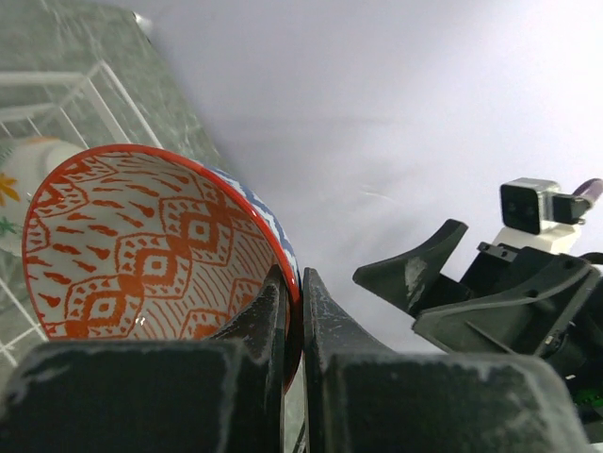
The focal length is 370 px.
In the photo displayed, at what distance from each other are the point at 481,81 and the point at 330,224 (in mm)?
340

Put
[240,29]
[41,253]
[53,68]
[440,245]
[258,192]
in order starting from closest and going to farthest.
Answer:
[41,253] < [440,245] < [53,68] < [240,29] < [258,192]

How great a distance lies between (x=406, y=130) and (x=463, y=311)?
42.6 cm

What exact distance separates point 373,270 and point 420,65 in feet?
1.288

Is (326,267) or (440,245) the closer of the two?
(440,245)

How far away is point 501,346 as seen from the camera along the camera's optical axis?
9.47 inches

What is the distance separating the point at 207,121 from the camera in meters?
0.709

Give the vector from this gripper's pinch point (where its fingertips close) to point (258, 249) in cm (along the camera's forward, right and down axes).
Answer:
(0.4, -1.9, -1.0)

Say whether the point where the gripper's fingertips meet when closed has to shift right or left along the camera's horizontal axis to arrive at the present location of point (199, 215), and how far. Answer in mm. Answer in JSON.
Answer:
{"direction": "left", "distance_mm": 45}

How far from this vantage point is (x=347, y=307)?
0.765 metres

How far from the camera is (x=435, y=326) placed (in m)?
0.235

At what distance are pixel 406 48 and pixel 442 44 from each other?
5.1 cm

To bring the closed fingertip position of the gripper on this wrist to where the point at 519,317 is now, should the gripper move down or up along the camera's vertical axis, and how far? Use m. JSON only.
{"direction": "down", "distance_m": 0.041}

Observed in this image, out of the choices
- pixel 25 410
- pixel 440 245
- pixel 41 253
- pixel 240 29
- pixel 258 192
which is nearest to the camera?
pixel 25 410

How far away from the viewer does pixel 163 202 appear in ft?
0.521

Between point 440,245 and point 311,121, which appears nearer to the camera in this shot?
point 440,245

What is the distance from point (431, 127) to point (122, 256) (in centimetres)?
53.7

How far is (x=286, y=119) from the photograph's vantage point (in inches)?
25.89

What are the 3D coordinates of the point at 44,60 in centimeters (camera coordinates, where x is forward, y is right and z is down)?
(44.0, -30.9, -20.2)

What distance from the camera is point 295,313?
0.094 meters

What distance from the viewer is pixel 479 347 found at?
241 millimetres

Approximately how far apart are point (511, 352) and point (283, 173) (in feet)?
1.719

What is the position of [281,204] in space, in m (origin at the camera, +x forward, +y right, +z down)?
(0.725, -0.038, -0.048)

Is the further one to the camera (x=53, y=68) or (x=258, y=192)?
(x=258, y=192)

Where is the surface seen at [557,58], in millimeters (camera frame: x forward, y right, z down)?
(501, 353, -234)

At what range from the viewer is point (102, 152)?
137mm

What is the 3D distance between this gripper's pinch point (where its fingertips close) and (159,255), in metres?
0.072
